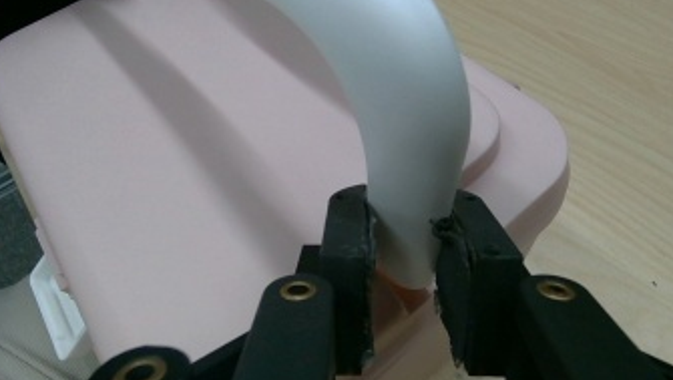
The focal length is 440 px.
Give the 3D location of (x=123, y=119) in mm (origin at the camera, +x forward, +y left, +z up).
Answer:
(169, 80, 26)

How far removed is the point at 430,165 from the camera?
0.08 metres

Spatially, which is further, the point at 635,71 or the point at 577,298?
the point at 635,71

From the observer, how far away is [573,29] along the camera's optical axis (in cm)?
37.0

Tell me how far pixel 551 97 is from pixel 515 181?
0.736ft

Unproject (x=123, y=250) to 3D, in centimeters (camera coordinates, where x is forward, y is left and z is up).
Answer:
(11.9, 5.6, -1.6)

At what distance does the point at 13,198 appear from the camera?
1.15 meters

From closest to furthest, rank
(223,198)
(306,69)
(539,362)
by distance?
(539,362), (223,198), (306,69)

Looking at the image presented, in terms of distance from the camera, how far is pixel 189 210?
127 mm

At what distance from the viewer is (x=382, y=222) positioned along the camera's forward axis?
3.68 inches

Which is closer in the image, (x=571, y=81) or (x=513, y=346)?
(x=513, y=346)

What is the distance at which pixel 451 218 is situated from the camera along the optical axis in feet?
0.29

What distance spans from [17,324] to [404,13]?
17.26 inches

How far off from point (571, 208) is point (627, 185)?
0.143 feet

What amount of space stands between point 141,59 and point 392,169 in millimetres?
146

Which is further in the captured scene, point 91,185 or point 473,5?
point 473,5

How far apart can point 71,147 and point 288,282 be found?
0.13 meters

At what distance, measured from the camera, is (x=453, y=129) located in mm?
75

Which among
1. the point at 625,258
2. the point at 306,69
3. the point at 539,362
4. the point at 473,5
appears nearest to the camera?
the point at 539,362

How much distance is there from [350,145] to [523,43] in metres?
0.30

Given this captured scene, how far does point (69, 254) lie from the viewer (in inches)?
4.82

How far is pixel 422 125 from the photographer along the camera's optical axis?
0.07 meters

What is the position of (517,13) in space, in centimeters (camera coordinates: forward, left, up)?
(39.2, -16.7, 16.3)
